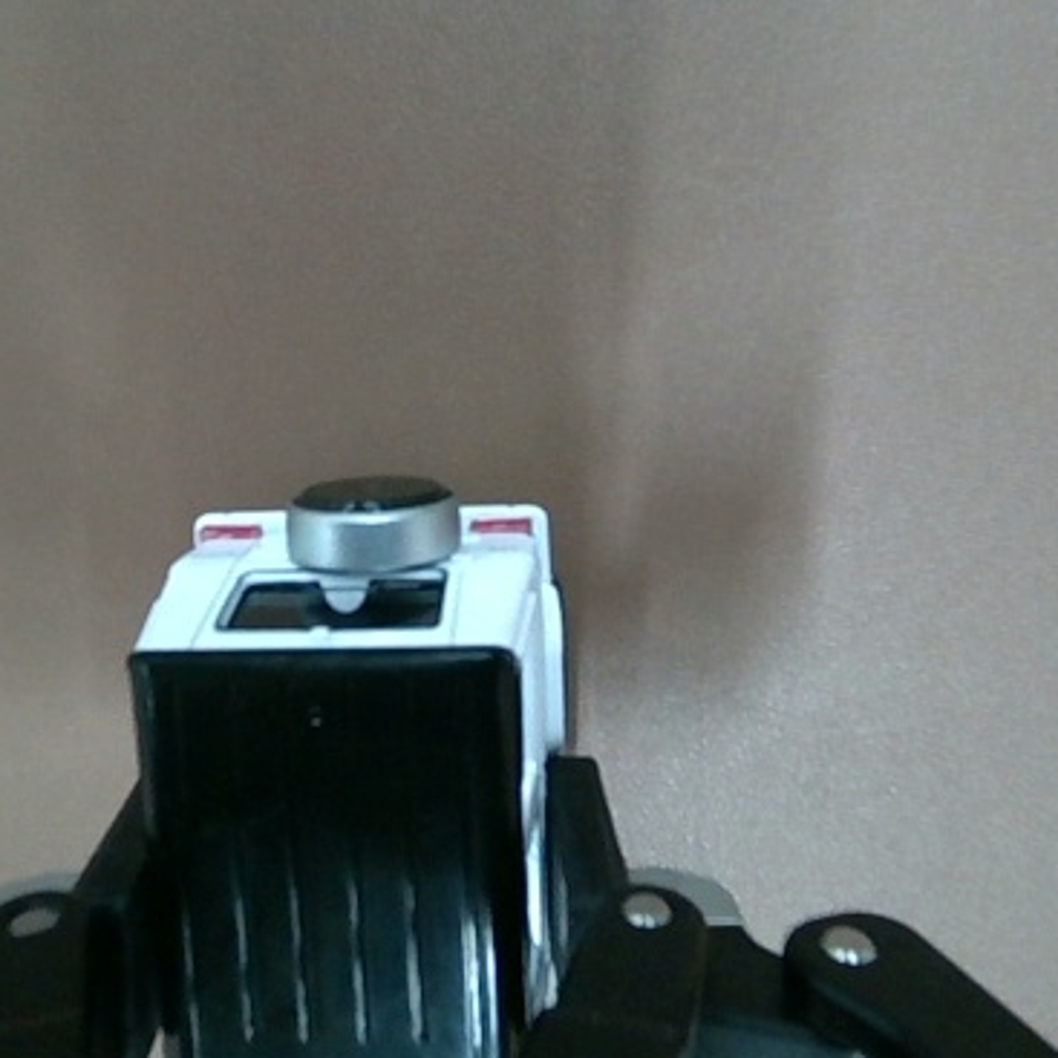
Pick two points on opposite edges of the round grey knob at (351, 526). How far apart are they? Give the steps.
Physical size ≈ 2.1 cm
Endpoints: (286, 526), (459, 526)
Size in the image = 459 - 286 = 173 px
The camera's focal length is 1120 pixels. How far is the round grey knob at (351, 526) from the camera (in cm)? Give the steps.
Depth = focal length * physical size / size in the image = 1120 * 2.1 / 173 = 13.6 cm
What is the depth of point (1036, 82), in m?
0.150
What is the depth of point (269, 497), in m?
0.170
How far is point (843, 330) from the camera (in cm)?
15.7
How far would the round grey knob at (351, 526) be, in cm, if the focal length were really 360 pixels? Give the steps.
Depth = focal length * physical size / size in the image = 360 * 2.1 / 173 = 4.4 cm
